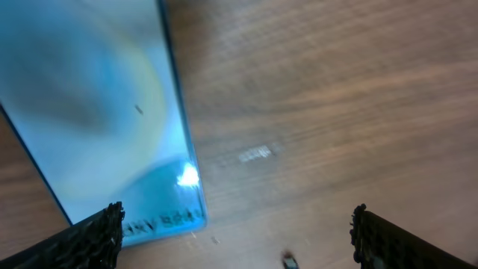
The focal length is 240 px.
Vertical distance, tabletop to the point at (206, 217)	0.0 centimeters
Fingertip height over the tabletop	5.5 centimeters
